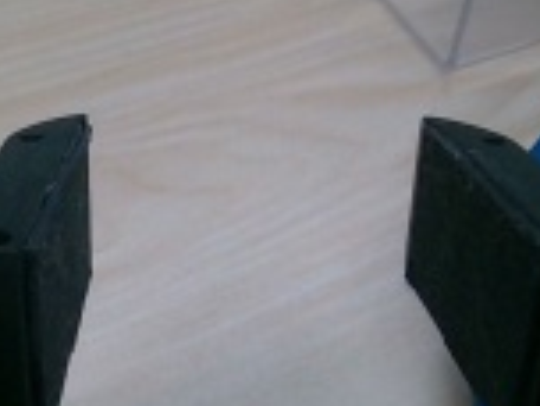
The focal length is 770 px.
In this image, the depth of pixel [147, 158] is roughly 20.7 cm.
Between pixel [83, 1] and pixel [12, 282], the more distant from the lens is pixel [83, 1].
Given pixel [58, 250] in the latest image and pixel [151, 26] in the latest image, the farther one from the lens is pixel [151, 26] in the latest image.
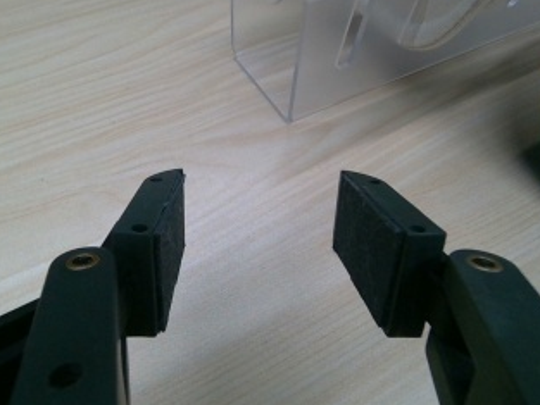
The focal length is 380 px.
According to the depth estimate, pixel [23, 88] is 20.6 cm from the camera.
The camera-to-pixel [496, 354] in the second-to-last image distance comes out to 9.1 cm.
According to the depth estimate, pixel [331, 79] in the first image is 22.8 cm from the camera.
